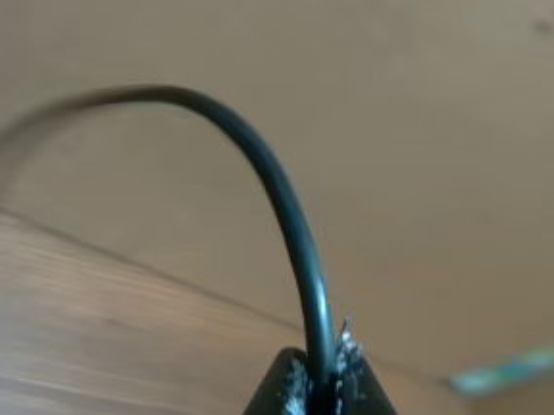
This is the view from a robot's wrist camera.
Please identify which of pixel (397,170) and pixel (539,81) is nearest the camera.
pixel (539,81)
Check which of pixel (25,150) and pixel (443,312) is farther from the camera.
pixel (443,312)
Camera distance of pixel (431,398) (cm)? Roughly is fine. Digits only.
108
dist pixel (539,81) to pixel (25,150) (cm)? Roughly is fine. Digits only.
48
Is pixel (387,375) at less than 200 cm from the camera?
yes
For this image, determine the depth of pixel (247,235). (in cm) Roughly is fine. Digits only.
73
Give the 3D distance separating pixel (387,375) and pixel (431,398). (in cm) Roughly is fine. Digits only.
12
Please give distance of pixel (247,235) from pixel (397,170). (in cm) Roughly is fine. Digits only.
19
